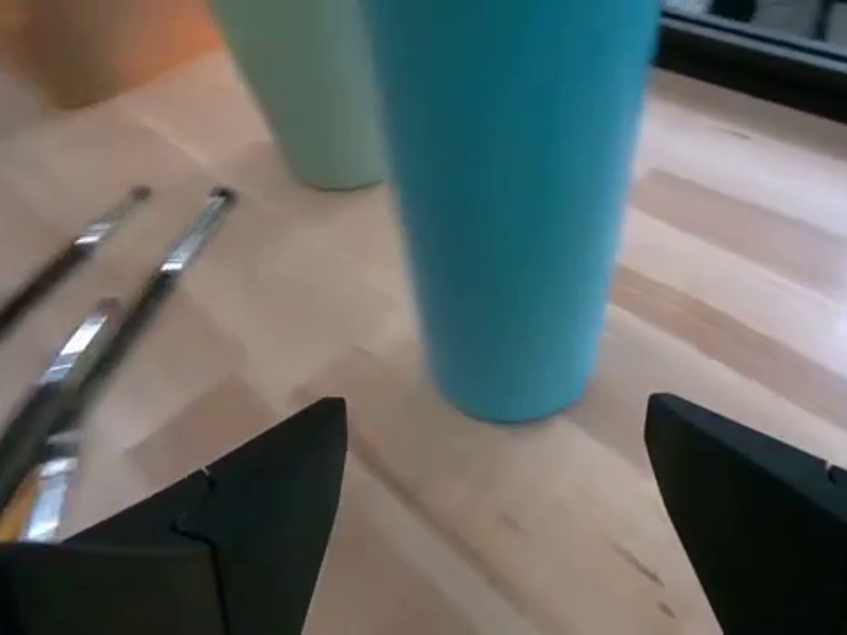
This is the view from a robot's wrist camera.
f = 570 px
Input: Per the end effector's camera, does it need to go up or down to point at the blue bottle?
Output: Up, in its own frame.
